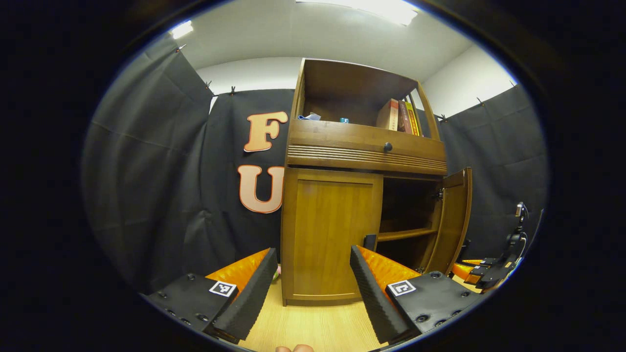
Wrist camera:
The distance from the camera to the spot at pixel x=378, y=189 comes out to 420mm.
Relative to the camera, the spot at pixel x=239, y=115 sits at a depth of 948mm.
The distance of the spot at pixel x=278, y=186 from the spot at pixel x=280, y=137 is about 341mm.
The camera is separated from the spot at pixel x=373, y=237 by 384mm.
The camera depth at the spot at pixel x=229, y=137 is 925mm.
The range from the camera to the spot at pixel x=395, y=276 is 77mm.
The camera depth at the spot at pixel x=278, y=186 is 899mm.
